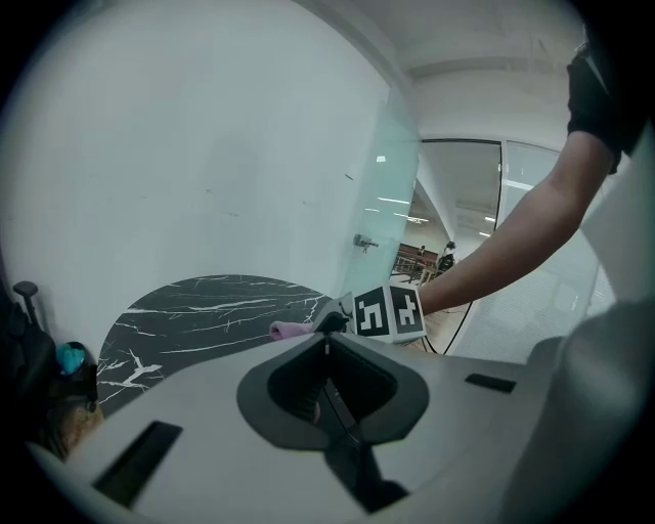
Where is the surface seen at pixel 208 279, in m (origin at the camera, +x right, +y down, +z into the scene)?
(-0.494, 0.084, 0.555)

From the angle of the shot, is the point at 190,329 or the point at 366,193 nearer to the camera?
the point at 190,329

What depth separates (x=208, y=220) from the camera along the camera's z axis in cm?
55.9

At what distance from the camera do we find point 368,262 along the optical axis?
138.9 centimetres

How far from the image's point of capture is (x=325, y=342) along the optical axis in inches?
3.89

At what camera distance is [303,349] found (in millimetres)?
81

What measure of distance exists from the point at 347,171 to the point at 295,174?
0.394m

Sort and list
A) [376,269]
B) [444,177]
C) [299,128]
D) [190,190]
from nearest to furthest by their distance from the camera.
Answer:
[190,190] < [299,128] < [376,269] < [444,177]

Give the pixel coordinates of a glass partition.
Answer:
(379,206)

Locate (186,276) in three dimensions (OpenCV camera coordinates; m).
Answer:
(-0.612, 0.075, 0.543)

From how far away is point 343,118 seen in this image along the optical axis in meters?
0.800

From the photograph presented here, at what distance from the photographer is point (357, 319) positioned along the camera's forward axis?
0.181 meters

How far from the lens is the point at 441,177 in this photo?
2430mm

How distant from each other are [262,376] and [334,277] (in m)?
1.101

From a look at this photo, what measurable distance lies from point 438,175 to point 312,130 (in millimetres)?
2968

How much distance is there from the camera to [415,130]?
1310 mm

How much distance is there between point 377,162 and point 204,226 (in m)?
1.255

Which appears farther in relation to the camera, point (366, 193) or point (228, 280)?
point (366, 193)
